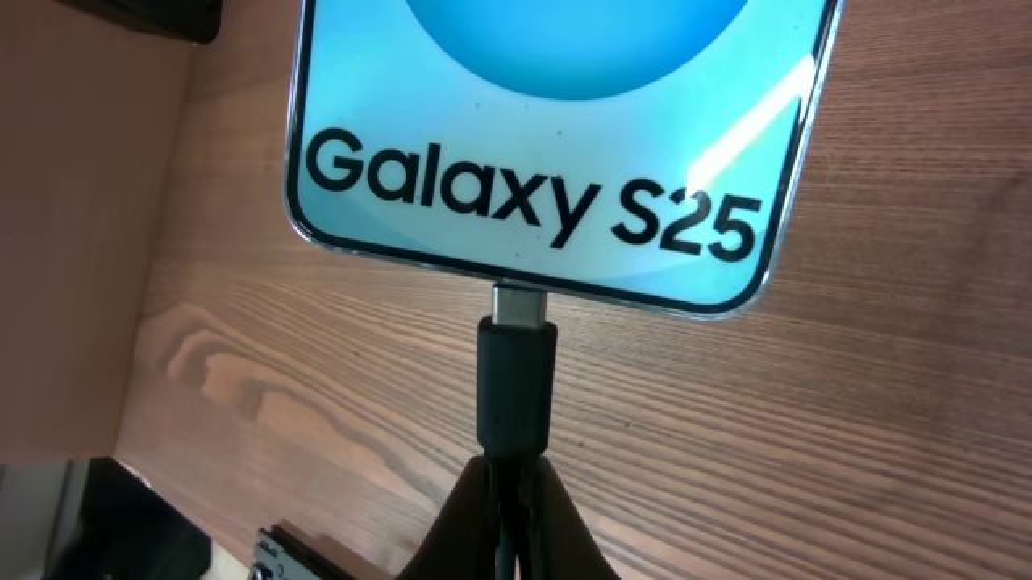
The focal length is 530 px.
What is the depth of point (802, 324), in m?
0.279
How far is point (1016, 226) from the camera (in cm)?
23.6
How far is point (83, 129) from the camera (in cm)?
66.3
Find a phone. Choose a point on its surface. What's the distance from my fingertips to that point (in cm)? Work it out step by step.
Where the fingertips would meet: at (509, 480), depth ≈ 9.5 cm
Phone: at (545, 144), depth ≈ 7.3 cm
Forward = object depth - fingertip depth = 7.3 - 9.5 = -2.2 cm
Right of the fingertips ≈ 0.5 cm
Down from the fingertips ≈ -5.5 cm
Straight-line distance = √(forward² + right² + down²) = √((-2.2)² + 0.5² + (-5.5)²) = 5.9 cm
